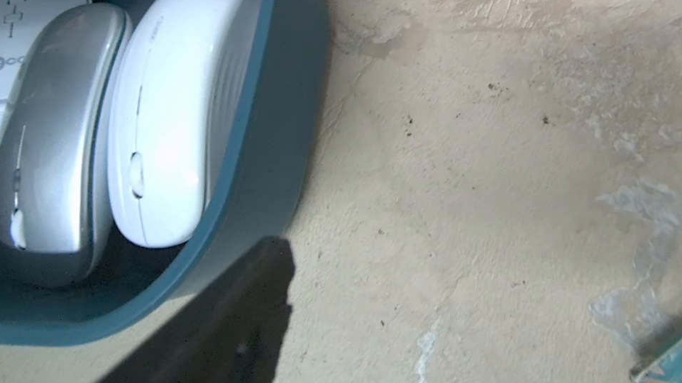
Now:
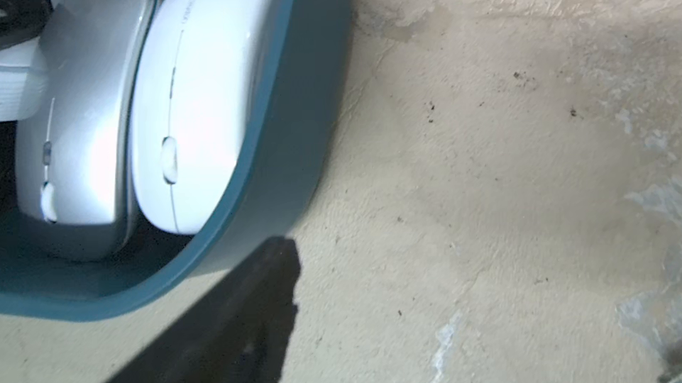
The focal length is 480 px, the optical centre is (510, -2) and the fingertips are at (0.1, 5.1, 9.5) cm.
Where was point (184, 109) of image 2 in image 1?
[150, 125]
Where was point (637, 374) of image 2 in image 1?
[611, 368]
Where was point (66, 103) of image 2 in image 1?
[35, 130]
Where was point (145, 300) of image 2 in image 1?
[125, 323]
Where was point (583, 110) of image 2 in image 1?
[555, 118]
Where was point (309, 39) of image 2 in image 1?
[285, 57]
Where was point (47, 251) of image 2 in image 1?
[20, 279]
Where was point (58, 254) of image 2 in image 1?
[29, 281]
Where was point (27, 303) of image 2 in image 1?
[7, 331]
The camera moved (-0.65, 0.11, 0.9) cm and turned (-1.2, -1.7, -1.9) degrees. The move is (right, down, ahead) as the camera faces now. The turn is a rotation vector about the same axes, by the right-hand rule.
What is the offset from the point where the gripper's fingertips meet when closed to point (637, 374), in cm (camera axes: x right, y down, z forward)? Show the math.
In image 1: (611, 368)
Lens distortion: small
Without the rotation = (611, 368) rotated by (1.2, 1.7, 1.9) degrees = (612, 358)
Shift in x = 612 − 637 = -25 px
Pixels from centre = 612 − 510 = 102 px
Depth = (focal length × move right − pixels from centre × move ahead) ÷ shift = (480 × (-0.65) − 102 × 0.9) ÷ (-25) = (-312 − 91.8) ÷ (-25) = -403.8 ÷ (-25) = 16.2 cm
Right of the camera ≈ 4.3 cm
Down from the camera ≈ 11.9 cm
Offset = (right, down, depth) − fingertips = (4.3, 11.9, 16.2) − (0.1, 5.1, 9.5) = (4.2, 6.8, 6.7) cm
Is that point where the fingertips would close? no
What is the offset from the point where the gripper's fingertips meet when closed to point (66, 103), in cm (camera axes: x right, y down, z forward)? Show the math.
In image 1: (35, 130)
Lens distortion: small
Without the rotation = (35, 130) rotated by (1.2, 1.7, 1.9) degrees = (61, 101)
Shift in x = 61 − 66 = -5 px, too small to triangulate
Depth by eye ≈ 20.2 cm
Right of the camera ≈ -18.8 cm
Down from the camera ≈ 4.2 cm
Offset = (right, down, depth) − fingertips = (-18.8, 4.2, 20.2) − (0.1, 5.1, 9.5) = (-18.9, -0.9, 10.7) cm
Is that point where the fingertips would close? no
